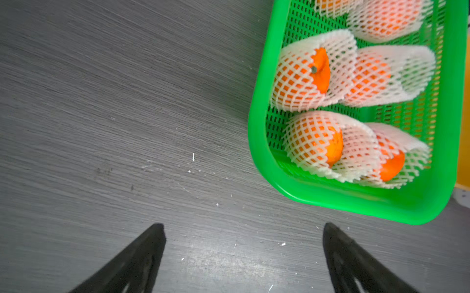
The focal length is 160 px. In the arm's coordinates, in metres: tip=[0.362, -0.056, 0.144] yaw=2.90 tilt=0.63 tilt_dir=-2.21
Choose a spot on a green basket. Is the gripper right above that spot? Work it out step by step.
Green basket: pixel (258, 114)
Spot straight below the gripper: (212, 192)
Offset right in the image ≈ 0.024 m
Offset up in the image ≈ 0.074 m
Image right, in the arm's axes = (cos(yaw), sin(yaw)) = (cos(2.90), sin(2.90)) = (-0.971, 0.239)
Image up, in the arm's axes = (-sin(yaw), cos(yaw)) = (-0.239, -0.971)
Move = offset right × image right + offset up × image up = 0.024 × (-0.971, 0.239) + 0.074 × (-0.239, -0.971) = (-0.041, -0.066) m
New position = tip + move = (0.362, -0.056) + (-0.041, -0.066) = (0.321, -0.122) m
Distance to move = √((-0.041)² + (-0.066)²) = 0.078 m
Lined up (within 0.02 m)? 0.078 ≥ 0.02, so no
